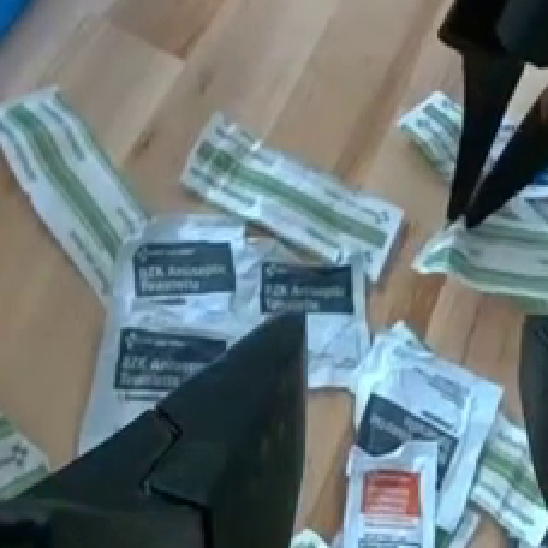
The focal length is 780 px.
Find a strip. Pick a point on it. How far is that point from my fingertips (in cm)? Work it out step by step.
Where the fingertips would meet: at (418, 361), depth ~ 11.0 cm
Strip: at (258, 183), depth ~ 30.3 cm
Ahead = object depth - fingertip depth = 30.3 - 11.0 = 19.3 cm
Right of the fingertips ~ -4.4 cm
Down from the fingertips ~ -3.5 cm
Total distance = sqrt(ahead**2 + right**2 + down**2) = sqrt(19.3**2 + (-4.4)**2 + (-3.5)**2) = 20.1 cm
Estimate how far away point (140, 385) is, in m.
0.254
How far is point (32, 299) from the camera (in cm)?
26.0
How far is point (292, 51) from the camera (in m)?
0.338
